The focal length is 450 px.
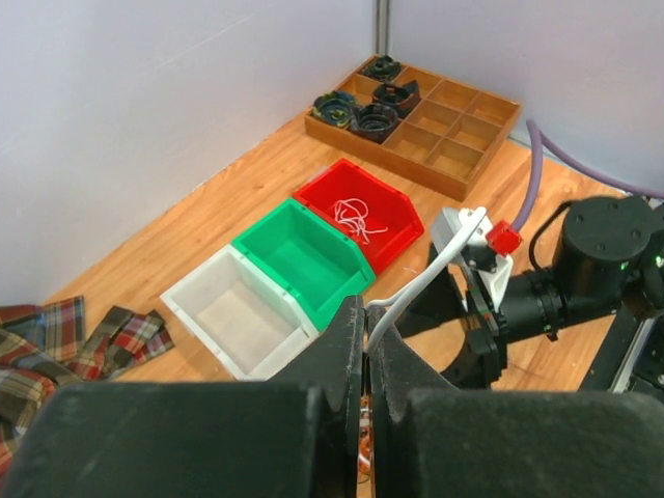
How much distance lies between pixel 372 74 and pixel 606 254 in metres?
0.755

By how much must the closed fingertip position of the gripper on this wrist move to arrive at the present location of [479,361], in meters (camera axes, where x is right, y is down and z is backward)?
(0.098, 0.063, -0.173)

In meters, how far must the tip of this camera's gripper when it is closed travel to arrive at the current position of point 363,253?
0.528

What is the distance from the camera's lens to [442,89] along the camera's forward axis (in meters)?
0.925

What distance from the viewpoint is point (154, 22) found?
63.0 cm

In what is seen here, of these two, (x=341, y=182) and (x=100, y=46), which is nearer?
(x=100, y=46)

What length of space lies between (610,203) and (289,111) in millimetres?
731

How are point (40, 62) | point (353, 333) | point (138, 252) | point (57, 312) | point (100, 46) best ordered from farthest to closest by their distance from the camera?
point (138, 252) → point (57, 312) → point (100, 46) → point (40, 62) → point (353, 333)

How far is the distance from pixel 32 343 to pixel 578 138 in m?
0.997

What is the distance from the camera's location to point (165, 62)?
67.3 centimetres

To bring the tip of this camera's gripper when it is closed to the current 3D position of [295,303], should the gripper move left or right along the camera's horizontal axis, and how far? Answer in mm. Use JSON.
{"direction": "left", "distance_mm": 59}

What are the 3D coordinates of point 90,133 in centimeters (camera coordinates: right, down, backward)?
(-33.0, -15.9, -64.2)

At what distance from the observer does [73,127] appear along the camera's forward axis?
2.034 ft

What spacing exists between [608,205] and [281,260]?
512 millimetres

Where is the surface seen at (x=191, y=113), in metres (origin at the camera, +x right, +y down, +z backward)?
(-0.228, -0.221, -0.754)

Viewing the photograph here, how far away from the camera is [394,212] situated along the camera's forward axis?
2.380 feet

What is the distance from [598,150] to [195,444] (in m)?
0.994

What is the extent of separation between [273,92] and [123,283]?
1.433ft

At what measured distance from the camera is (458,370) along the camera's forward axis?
349 mm

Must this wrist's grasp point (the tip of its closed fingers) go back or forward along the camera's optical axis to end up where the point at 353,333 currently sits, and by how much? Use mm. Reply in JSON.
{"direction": "back", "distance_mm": 40}

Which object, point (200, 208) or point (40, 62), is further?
point (200, 208)

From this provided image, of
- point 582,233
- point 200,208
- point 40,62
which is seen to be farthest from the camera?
point 200,208

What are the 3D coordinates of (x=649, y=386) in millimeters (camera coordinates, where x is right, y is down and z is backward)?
(430, 186, -566)

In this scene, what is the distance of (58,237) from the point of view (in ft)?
2.249

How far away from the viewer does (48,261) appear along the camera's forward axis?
0.695 m

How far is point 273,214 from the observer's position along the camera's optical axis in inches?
27.23

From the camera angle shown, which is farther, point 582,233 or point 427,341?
point 427,341
